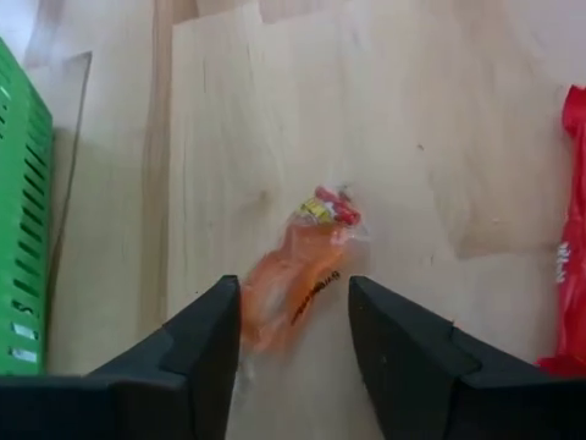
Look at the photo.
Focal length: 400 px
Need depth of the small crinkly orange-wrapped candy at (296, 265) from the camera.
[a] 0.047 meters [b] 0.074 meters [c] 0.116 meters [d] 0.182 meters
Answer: [c]
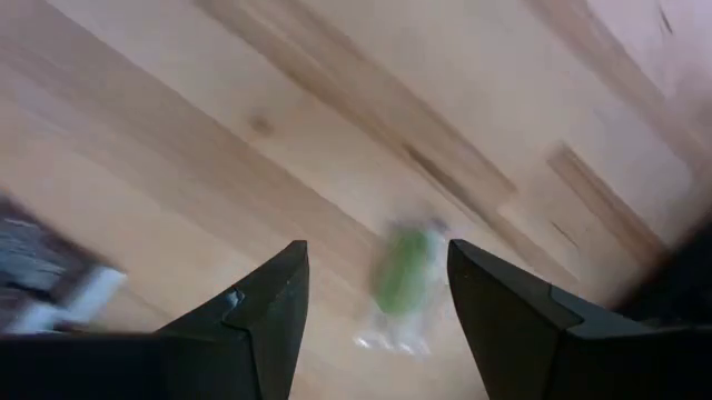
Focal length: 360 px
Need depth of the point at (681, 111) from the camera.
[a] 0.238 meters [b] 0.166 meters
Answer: [b]
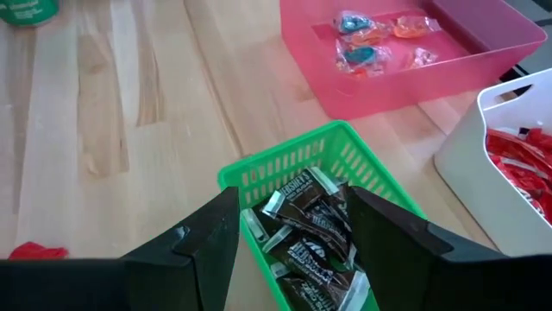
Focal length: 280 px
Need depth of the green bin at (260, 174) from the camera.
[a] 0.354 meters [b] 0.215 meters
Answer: [b]
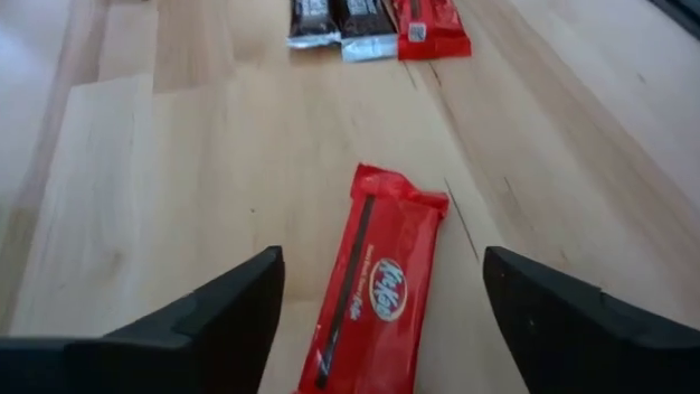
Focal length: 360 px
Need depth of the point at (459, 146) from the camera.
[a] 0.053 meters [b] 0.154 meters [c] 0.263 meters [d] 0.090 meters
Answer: [b]
